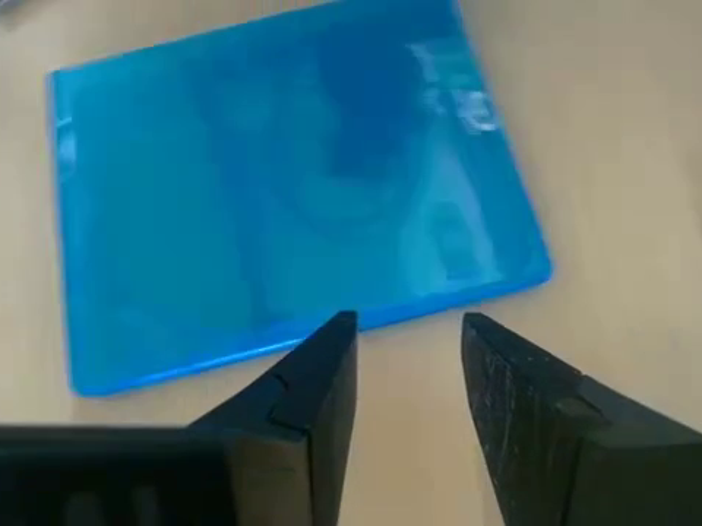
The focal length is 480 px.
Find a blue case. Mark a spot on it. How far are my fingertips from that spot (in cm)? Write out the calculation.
Where the fingertips would meet: at (412, 344), depth ≈ 10.9 cm
Blue case: at (287, 177), depth ≈ 17.2 cm
Forward = object depth − fingertip depth = 17.2 − 10.9 = 6.3 cm
Right of the fingertips ≈ -3.9 cm
Down from the fingertips ≈ -5.0 cm
Straight-line distance = √(forward² + right² + down²) = √(6.3² + (-3.9)² + (-5.0)²) = 8.9 cm
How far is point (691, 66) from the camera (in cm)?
18.9
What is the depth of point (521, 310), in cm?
16.2
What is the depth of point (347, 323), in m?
0.10
